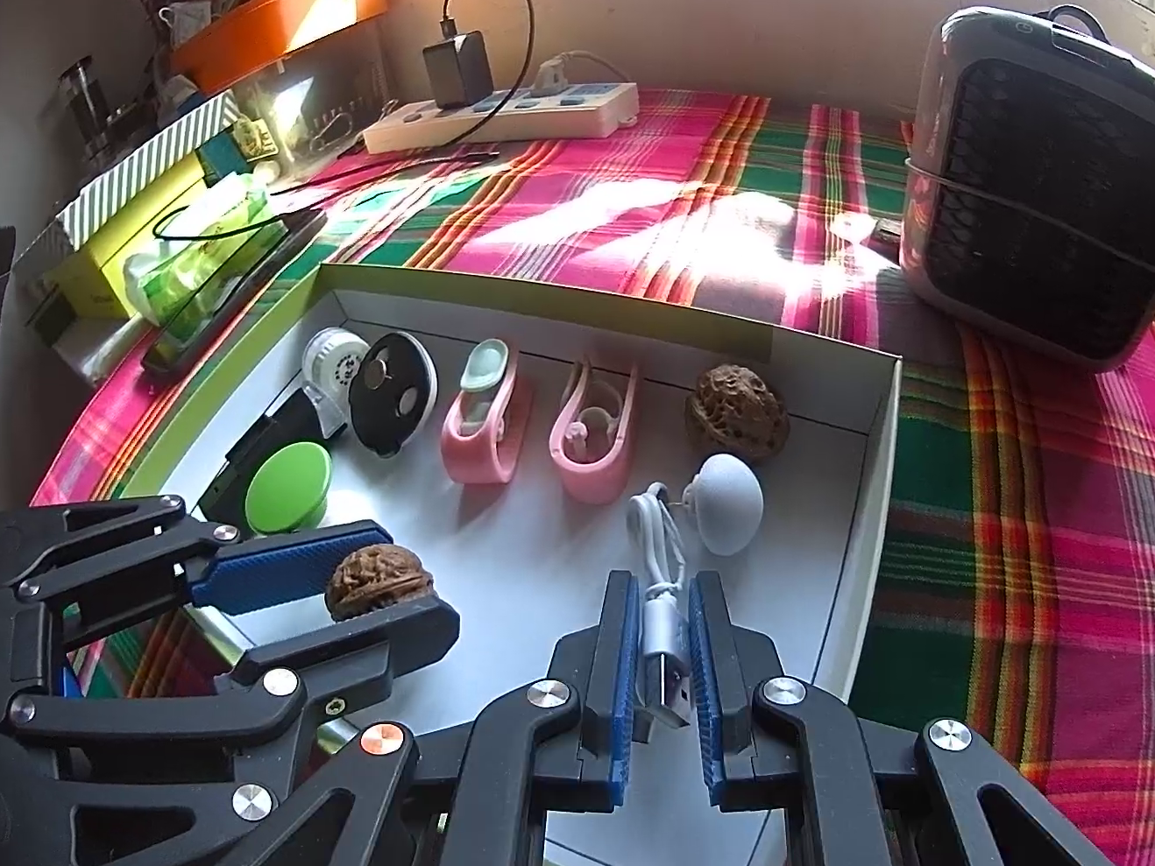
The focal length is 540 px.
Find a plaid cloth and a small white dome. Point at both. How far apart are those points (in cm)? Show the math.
Plaid cloth: pixel (1056, 523), depth ~ 14.3 cm
Small white dome: pixel (730, 503), depth ~ 13.2 cm
Offset across the image ~ 11.6 cm
Depth offset = 14.3 - 13.2 = 1.1 cm
Distance = sqrt(offset across the image**2 + depth offset**2) = sqrt(11.6**2 + 1.1**2) = 11.7 cm
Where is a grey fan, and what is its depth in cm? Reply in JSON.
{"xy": [1056, 182], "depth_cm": 12.9}
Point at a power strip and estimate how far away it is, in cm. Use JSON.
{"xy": [504, 116], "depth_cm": 34.7}
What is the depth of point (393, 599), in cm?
11.5
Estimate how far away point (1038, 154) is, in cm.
12.7
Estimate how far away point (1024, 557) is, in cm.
13.7
